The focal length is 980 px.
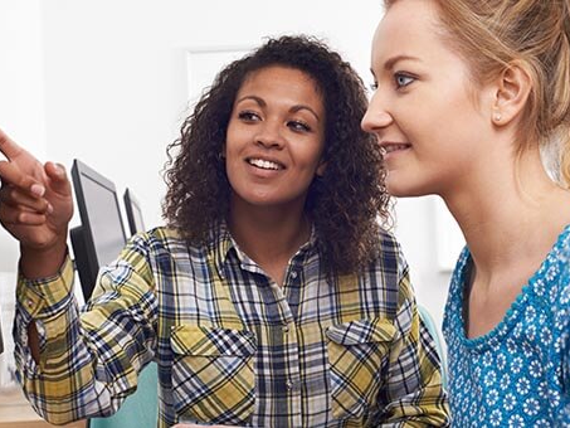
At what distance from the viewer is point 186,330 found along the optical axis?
1.41 m

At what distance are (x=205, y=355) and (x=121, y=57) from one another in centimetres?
219

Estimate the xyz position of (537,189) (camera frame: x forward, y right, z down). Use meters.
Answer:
(1.06, 0.28, -0.03)

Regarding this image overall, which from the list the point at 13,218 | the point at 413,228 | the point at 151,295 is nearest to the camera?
the point at 13,218

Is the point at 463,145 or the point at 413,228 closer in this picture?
the point at 463,145

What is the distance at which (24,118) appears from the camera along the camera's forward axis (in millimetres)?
2989

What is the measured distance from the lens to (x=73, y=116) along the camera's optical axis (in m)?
3.40

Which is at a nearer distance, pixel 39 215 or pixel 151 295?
pixel 39 215

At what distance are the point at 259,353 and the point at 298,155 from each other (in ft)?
1.00

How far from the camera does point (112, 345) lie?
4.20 feet

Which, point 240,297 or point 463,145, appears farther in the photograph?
point 240,297

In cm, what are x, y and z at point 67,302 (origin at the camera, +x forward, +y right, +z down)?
(107, -23, 10)

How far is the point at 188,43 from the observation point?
3437 mm

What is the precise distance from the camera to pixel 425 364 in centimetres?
152

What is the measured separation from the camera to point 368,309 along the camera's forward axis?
4.90 feet

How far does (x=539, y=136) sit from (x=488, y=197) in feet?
0.31

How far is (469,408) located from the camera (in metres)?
1.06

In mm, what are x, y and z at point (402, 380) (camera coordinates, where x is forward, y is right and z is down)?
(1484, 178, 253)

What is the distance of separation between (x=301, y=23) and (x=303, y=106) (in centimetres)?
196

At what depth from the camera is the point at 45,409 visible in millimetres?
1179

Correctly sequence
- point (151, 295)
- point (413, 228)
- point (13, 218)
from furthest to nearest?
point (413, 228) > point (151, 295) > point (13, 218)

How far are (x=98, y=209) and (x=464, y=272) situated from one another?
2.91 feet

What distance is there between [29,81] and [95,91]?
33 cm
